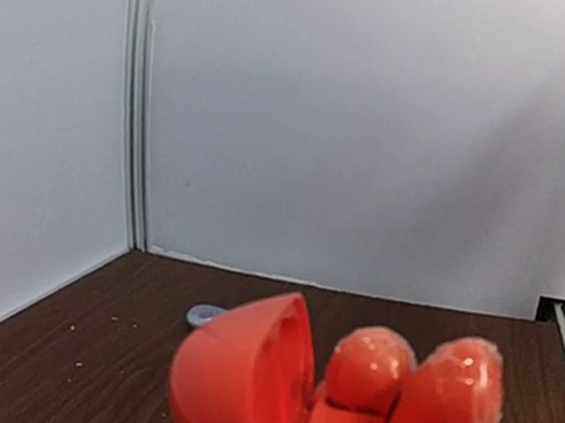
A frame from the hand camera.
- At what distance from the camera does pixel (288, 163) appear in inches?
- 32.3 inches
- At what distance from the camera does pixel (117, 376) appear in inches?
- 21.0 inches
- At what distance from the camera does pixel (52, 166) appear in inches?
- 28.7 inches
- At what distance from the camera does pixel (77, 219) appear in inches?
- 31.3 inches
